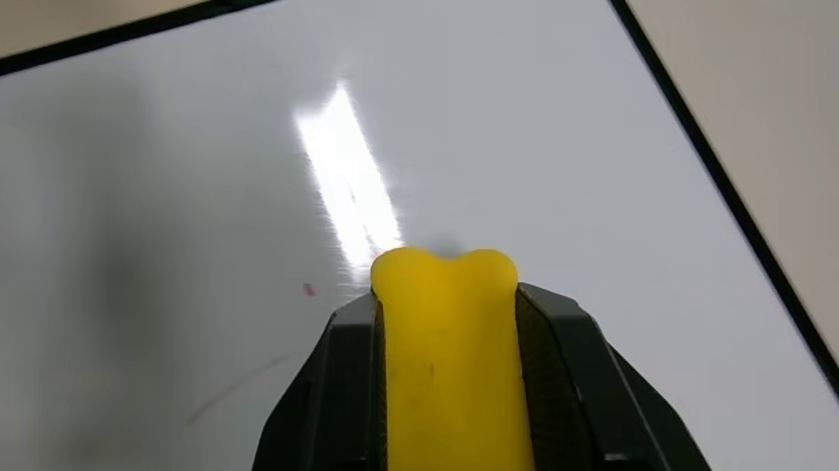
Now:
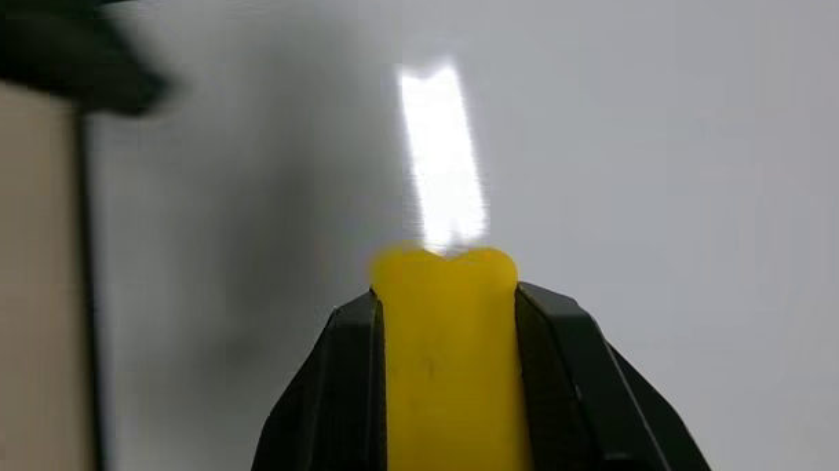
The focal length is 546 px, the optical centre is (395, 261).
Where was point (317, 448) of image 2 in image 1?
on the gripper
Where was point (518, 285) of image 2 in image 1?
on the gripper
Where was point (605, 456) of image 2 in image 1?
on the gripper
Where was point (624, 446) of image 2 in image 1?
on the gripper
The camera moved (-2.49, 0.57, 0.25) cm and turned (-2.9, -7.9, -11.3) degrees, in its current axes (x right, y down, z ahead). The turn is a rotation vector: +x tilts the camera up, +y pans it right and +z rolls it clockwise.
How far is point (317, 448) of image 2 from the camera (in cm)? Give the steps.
Match in image 1: it moves with the camera, so can't triangulate
Estimated depth ≈ 6.2 cm
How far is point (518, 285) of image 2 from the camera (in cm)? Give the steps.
Match in image 1: it moves with the camera, so can't triangulate
Estimated depth ≈ 9.8 cm
